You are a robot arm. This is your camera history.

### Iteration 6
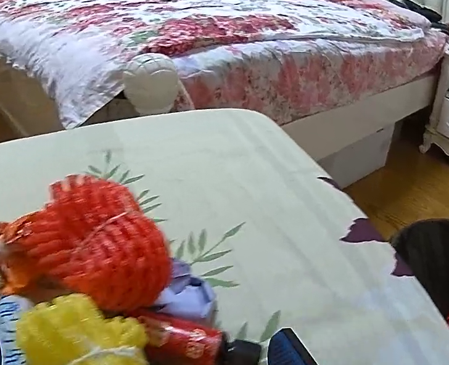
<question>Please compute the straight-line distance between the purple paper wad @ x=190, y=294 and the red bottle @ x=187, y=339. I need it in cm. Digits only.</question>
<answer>3.4</answer>
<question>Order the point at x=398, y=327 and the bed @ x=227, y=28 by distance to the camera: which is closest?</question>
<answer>point at x=398, y=327</answer>
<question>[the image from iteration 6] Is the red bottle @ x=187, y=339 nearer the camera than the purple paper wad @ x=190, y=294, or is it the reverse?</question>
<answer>red bottle</answer>

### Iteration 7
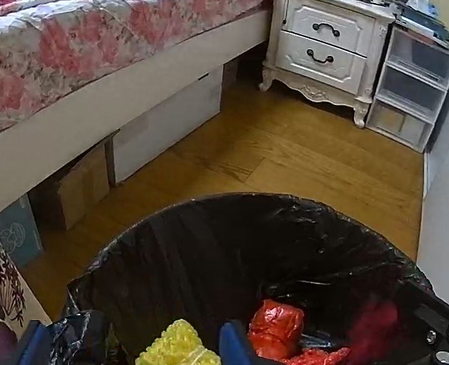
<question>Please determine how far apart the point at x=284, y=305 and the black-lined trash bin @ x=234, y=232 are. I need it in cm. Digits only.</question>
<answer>7.8</answer>
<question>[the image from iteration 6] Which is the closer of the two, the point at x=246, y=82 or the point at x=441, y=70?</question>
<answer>point at x=246, y=82</answer>
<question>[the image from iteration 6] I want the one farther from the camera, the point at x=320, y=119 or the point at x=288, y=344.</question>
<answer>point at x=320, y=119</answer>
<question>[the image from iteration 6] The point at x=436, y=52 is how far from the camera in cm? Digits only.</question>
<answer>148.0</answer>
